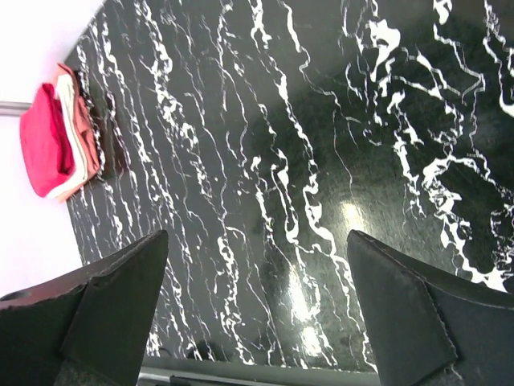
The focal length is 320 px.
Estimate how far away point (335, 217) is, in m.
0.369
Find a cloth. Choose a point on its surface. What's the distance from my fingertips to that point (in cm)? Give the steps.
Where the fingertips would meet: at (256, 237), depth: about 14.9 cm
Cloth: at (45, 144), depth: about 67.1 cm
Ahead = object depth - fingertip depth = 67.1 - 14.9 = 52.2 cm
Right of the fingertips: about -46.1 cm
Down from the fingertips: about -13.2 cm
Total distance = sqrt(ahead^2 + right^2 + down^2) = sqrt(52.2^2 + (-46.1)^2 + (-13.2)^2) = 70.9 cm
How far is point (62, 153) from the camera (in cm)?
65.6
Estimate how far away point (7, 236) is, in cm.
75.8
